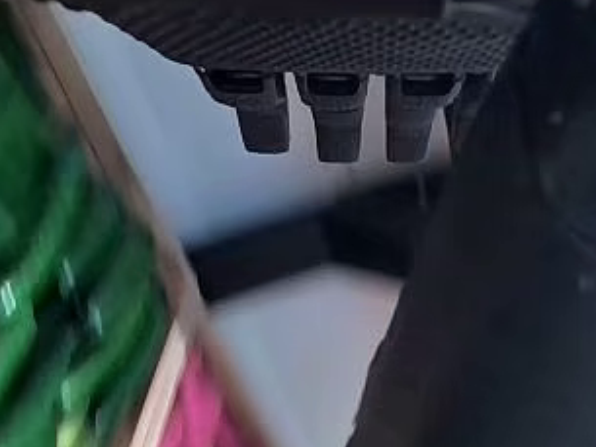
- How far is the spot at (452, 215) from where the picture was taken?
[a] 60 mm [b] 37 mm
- a
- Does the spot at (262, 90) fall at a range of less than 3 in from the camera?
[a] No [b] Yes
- a
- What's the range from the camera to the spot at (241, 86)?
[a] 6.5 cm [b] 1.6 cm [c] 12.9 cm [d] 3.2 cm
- c
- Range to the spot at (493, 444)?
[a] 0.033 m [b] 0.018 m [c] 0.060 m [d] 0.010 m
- c
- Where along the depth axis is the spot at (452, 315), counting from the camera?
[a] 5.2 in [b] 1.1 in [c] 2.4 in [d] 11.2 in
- c
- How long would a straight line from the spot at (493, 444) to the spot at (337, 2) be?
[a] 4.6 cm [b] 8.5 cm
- a
